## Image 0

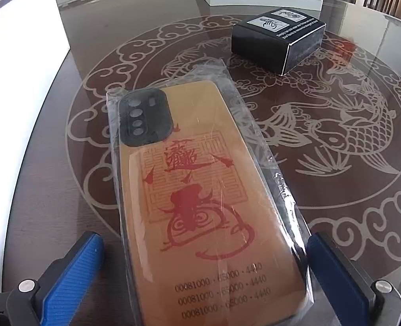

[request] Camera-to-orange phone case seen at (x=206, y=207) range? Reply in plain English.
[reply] Estimated at 10.6 centimeters.
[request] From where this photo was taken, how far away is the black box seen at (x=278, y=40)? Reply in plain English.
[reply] I'd estimate 17.5 centimeters.
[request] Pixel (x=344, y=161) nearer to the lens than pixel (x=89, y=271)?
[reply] No
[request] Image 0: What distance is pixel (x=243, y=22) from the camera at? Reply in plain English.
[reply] Looks like 19.4 centimeters.
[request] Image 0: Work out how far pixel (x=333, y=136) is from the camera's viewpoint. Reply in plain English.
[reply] About 15.5 centimeters from the camera.
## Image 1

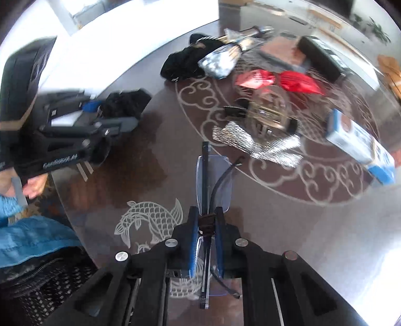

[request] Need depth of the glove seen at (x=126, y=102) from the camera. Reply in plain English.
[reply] Approximately 15.2 centimeters.
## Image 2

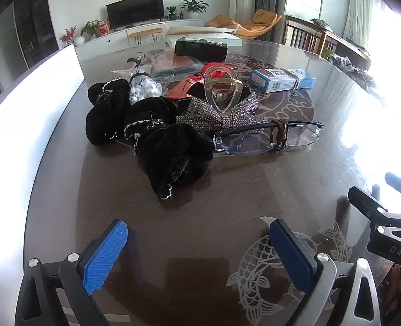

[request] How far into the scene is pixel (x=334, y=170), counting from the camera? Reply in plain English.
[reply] I'd estimate 14.4 centimeters.
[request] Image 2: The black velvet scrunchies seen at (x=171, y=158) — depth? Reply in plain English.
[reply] It's about 10.6 centimeters away.
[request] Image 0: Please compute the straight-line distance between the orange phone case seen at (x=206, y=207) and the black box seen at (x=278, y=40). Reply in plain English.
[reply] That's roughly 15.2 centimeters.
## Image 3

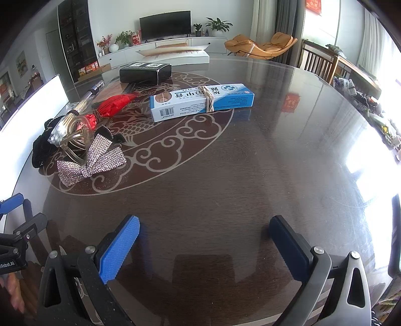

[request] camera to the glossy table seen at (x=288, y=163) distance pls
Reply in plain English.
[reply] About 14.7 centimeters.
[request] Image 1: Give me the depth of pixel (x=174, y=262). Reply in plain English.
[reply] 6.7 centimeters, roughly.
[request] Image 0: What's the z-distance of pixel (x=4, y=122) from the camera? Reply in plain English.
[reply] It's about 12.4 centimeters away.
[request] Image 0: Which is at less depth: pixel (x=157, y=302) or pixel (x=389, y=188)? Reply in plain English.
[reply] Pixel (x=157, y=302) is nearer.
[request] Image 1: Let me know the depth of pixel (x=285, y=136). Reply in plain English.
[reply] 15.3 centimeters, roughly.
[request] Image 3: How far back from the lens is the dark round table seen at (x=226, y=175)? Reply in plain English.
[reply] Around 13.9 centimeters.
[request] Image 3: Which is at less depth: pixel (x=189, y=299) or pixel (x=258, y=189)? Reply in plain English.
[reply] It looks like pixel (x=189, y=299) is nearer.
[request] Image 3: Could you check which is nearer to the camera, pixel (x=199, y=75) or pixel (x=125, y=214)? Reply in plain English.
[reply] It looks like pixel (x=125, y=214) is nearer.
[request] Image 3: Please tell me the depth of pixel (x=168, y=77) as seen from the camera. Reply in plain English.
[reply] About 28.2 centimeters from the camera.
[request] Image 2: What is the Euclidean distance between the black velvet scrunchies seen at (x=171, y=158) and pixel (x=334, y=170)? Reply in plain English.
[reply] Roughly 17.0 centimeters.
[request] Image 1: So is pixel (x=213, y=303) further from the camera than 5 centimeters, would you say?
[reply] Yes
